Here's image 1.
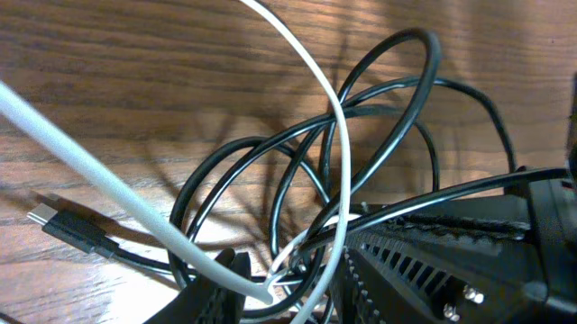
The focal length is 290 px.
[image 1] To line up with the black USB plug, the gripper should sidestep left.
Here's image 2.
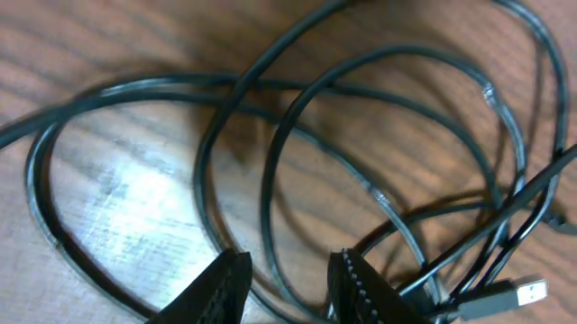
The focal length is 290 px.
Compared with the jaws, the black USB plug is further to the right in the image.
